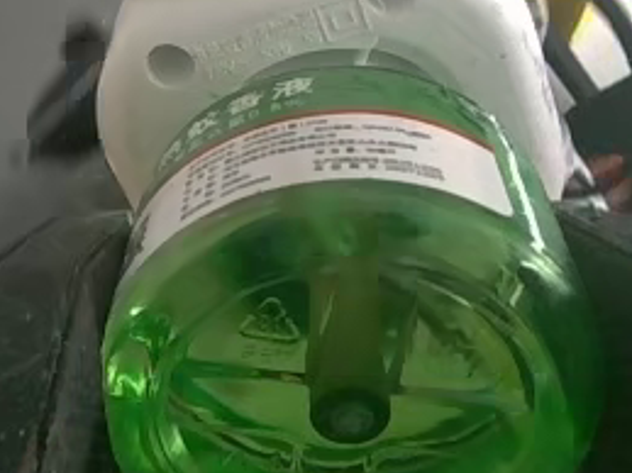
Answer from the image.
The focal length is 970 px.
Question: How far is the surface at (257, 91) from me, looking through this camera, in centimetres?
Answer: I'd estimate 9.4 cm.

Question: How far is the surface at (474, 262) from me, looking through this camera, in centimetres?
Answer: I'd estimate 7.5 cm.

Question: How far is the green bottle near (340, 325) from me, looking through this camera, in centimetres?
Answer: I'd estimate 7.9 cm.

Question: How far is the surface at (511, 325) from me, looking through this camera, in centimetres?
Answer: I'd estimate 7.7 cm.

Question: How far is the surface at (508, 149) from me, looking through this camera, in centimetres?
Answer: I'd estimate 9.1 cm.

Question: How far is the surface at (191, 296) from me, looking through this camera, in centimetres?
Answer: I'd estimate 7.7 cm.

